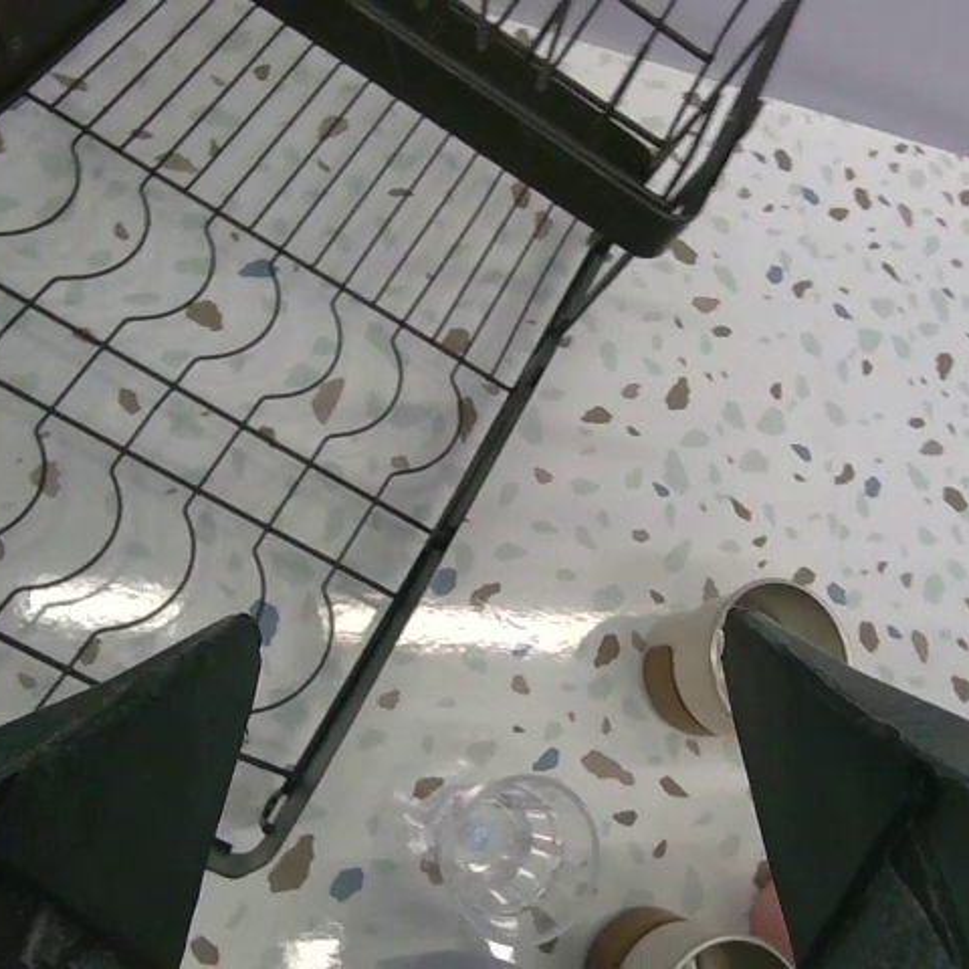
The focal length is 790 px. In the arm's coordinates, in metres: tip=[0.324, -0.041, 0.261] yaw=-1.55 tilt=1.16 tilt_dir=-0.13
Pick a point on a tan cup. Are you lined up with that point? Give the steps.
Tan cup: pixel (687, 640)
Spot straight below the gripper: (354, 682)
Offset right in the picture ≈ 0.154 m
Offset up in the picture ≈ 0.022 m
Picture right, in the arm's axes = (cos(yaw), sin(yaw)) = (cos(-1.55), sin(-1.55)) = (0.021, -1.000)
Picture up, in the arm's axes = (-sin(yaw), cos(yaw)) = (1.000, 0.021)
Move = offset right × picture right + offset up × picture up = 0.154 × (0.021, -1.000) + 0.022 × (1.000, 0.021) = (0.025, -0.154) m
Goal = tip + move = (0.324, -0.041) + (0.025, -0.154) = (0.349, -0.195) m
Distance to move = √(0.025² + (-0.154)²) = 0.156 m
Lined up (within 0.02 m)? 0.156 ≥ 0.02, so no
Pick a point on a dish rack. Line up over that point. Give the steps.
Dish rack: pixel (237, 271)
Spot straight below the gripper: (354, 682)
Offset right in the picture ≈ -0.070 m
Offset up in the picture ≈ 0.208 m
Picture right, in the arm's axes = (cos(yaw), sin(yaw)) = (cos(-1.55), sin(-1.55)) = (0.021, -1.000)
Picture up, in the arm's axes = (-sin(yaw), cos(yaw)) = (1.000, 0.021)
Move = offset right × picture right + offset up × picture up = -0.070 × (0.021, -1.000) + 0.208 × (1.000, 0.021) = (0.207, 0.074) m
Goal = tip + move = (0.324, -0.041) + (0.207, 0.074) = (0.531, 0.033) m
Distance to move = √(0.207² + 0.074²) = 0.220 m
Lined up before moving (within 0.02 m)? 0.220 ≥ 0.02, so no
